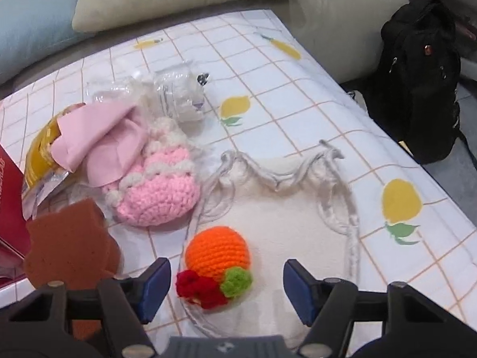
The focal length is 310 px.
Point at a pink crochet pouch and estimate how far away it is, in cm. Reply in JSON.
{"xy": [159, 189], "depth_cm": 22.3}
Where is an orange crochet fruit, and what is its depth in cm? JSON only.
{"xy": [215, 249], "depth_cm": 18.4}
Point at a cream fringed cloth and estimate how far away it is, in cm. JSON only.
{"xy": [292, 207], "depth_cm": 23.3}
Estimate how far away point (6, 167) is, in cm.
23.9
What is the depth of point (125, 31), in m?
0.488
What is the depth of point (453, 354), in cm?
4.5
